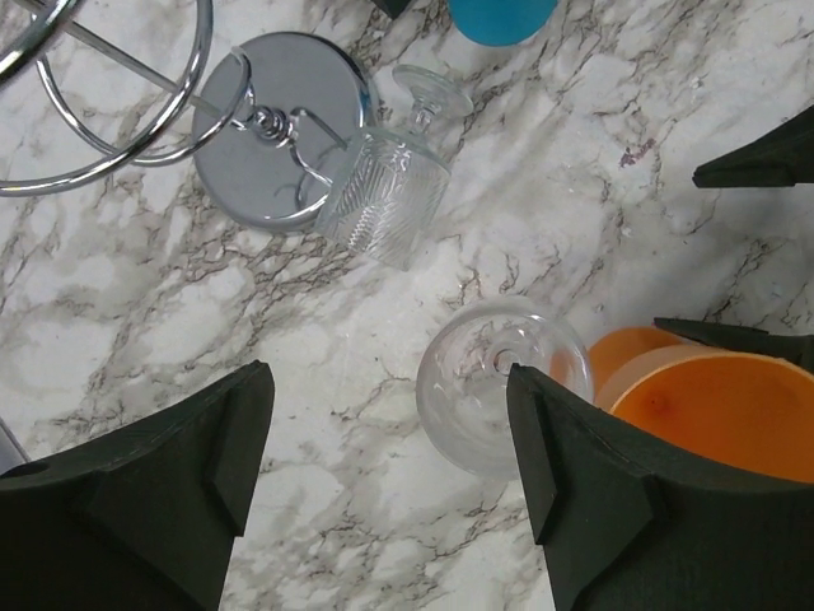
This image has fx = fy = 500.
The left-right offset of the blue cup with respect to the end effector is 60mm right.
The blue cup sits 339mm from the camera.
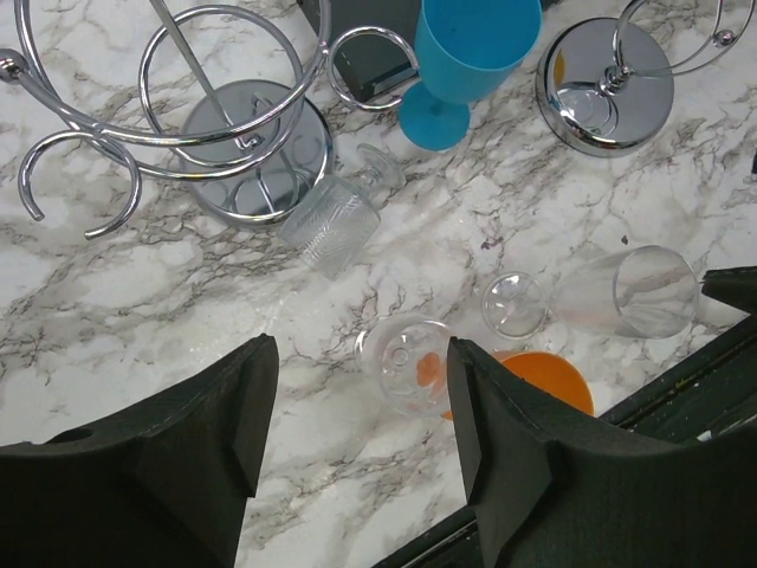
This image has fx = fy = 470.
The left-right offset of the blue cup with respect to the end effector is 81mm right.
The blue cup sits 383mm from the camera.
